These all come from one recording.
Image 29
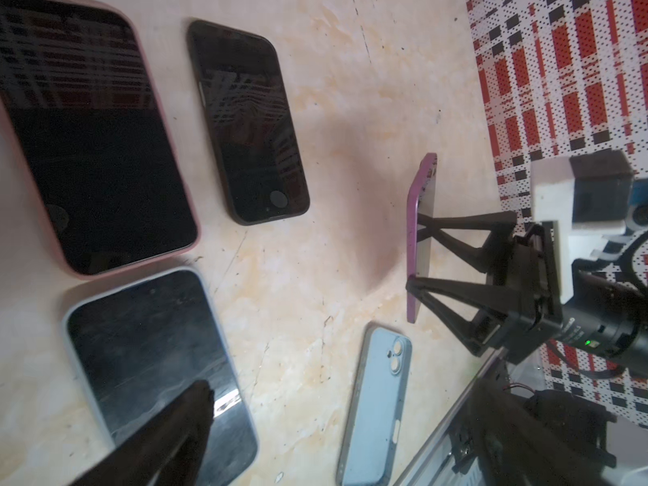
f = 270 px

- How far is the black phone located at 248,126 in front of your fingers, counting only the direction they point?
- roughly 7.0 in
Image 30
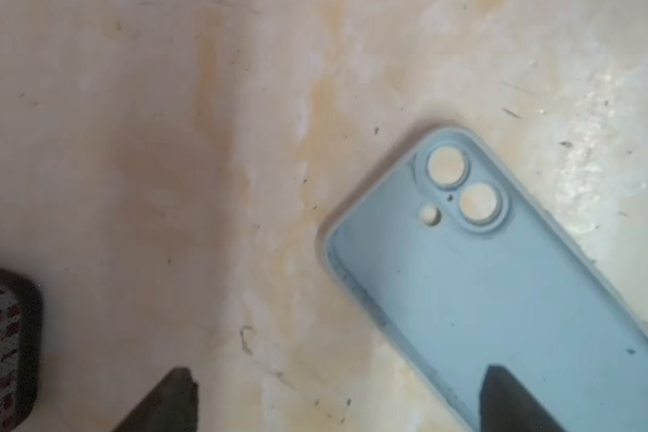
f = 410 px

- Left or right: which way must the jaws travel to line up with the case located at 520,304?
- right
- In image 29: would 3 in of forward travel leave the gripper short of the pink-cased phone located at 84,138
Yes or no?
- yes
